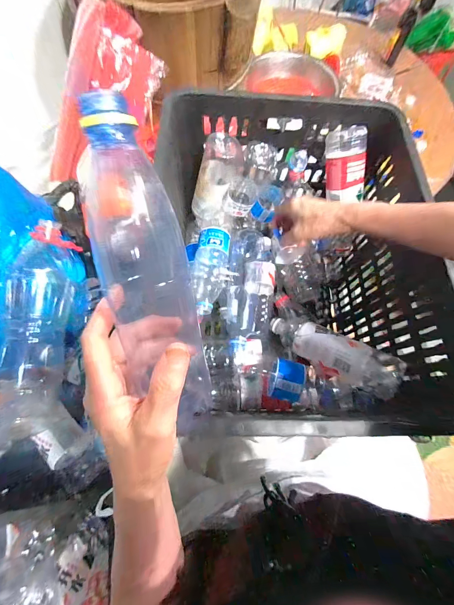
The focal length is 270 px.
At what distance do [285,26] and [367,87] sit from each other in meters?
0.424

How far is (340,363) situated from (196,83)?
0.781 metres

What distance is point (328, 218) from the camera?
0.376m

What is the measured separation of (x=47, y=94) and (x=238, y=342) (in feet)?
4.166

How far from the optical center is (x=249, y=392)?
0.466 m

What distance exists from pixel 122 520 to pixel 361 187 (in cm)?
55.5

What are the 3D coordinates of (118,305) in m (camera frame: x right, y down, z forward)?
(-0.084, 0.003, 0.211)

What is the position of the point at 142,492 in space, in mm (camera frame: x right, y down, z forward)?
(-65, 145, 208)

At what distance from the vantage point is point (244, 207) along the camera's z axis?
0.563 meters

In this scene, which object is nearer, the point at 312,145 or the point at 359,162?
the point at 359,162

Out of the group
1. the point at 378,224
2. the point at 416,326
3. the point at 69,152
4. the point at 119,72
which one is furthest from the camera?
the point at 69,152

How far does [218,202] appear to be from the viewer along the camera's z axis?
56.0 centimetres

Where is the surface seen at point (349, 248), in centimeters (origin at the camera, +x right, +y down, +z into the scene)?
(25.1, -11.1, 55.5)

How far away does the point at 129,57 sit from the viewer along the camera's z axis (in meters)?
0.587

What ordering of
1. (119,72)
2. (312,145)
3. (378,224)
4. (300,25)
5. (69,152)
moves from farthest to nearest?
(300,25), (69,152), (119,72), (312,145), (378,224)

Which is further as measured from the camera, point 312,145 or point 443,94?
point 443,94

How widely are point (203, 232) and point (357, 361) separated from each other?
346 millimetres

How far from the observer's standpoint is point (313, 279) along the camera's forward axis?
573mm

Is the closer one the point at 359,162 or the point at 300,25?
the point at 359,162

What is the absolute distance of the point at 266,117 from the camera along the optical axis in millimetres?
478

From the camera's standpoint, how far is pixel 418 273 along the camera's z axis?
380 mm

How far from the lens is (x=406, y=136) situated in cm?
42.0

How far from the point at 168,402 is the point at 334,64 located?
1529mm
